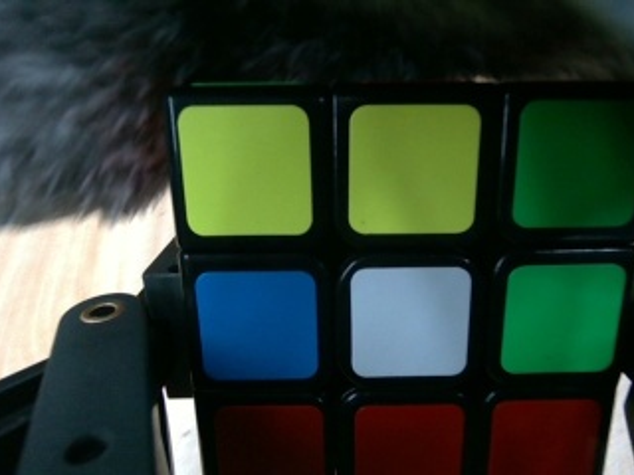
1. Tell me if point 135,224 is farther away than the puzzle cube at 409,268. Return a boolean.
true
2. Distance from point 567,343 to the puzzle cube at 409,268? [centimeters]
2.8
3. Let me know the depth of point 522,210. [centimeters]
6.1
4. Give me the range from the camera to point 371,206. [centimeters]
6.3
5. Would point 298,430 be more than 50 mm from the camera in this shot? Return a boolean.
true
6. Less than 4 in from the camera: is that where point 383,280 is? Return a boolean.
true
